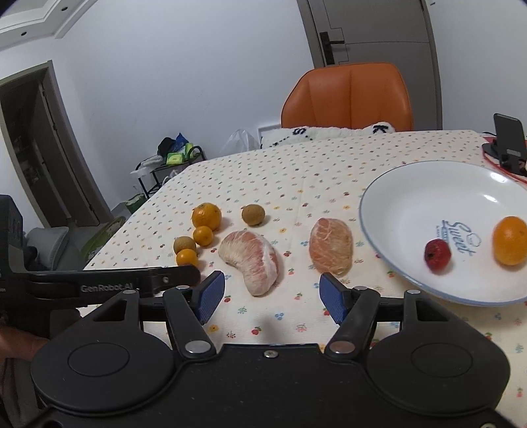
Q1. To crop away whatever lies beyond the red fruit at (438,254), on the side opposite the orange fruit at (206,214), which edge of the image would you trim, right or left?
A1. right

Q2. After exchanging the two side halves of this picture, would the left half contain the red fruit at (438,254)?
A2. yes

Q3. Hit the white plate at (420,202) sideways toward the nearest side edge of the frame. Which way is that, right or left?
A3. right

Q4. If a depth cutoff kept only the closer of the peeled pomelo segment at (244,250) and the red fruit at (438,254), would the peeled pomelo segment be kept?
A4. no

